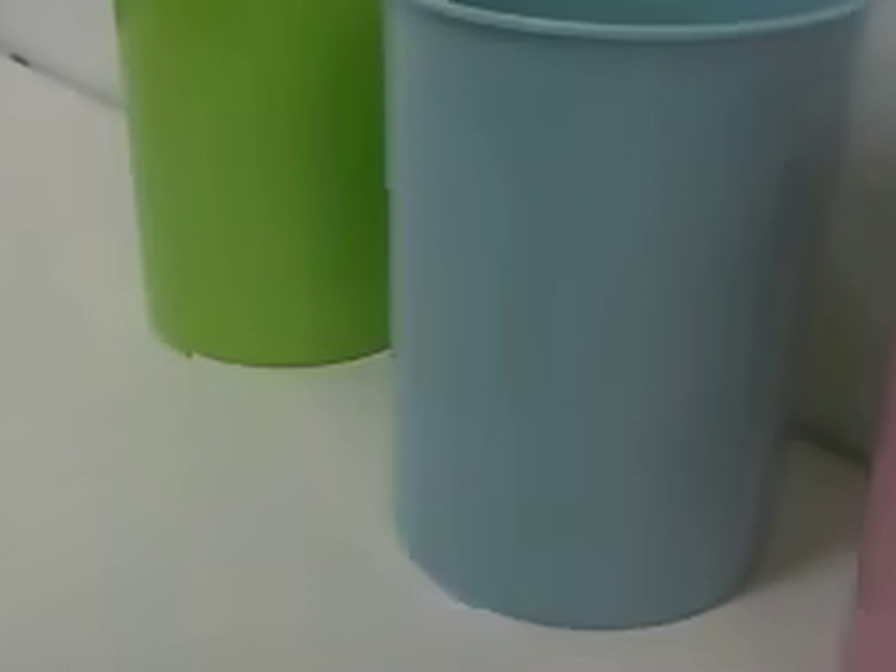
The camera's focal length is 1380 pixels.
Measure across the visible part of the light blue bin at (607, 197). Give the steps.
True span ~ 13.8 cm
Opposite edges: (393, 267), (806, 267)
Span in the image = 806 - 393 = 413 px
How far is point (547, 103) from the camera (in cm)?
40.0
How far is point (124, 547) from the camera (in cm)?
55.0
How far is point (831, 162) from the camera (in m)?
0.440
